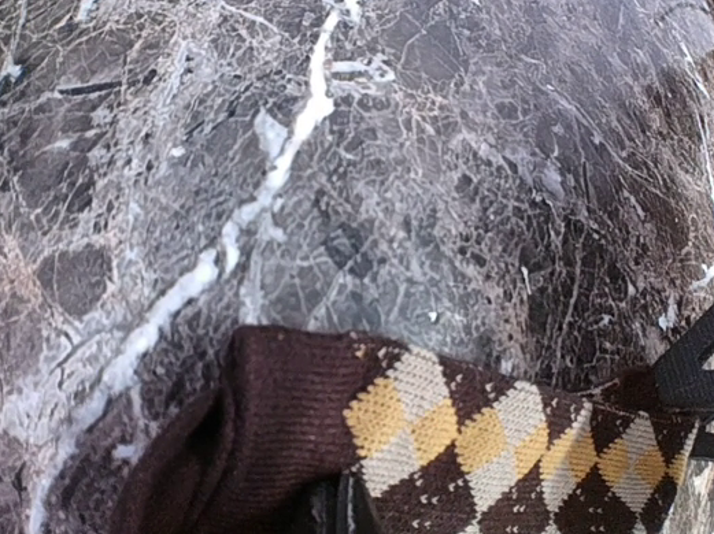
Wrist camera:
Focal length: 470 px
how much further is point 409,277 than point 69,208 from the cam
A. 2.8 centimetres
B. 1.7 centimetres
A. 2.8 centimetres
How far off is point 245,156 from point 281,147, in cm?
1.0 centimetres.
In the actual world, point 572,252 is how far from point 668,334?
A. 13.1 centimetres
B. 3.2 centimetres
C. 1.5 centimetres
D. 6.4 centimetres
D. 6.4 centimetres
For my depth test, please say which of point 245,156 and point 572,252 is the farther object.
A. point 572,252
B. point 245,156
A. point 572,252
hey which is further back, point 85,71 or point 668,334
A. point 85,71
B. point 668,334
B. point 668,334
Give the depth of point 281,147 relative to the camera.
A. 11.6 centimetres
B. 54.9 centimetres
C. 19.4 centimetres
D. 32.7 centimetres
A. 11.6 centimetres
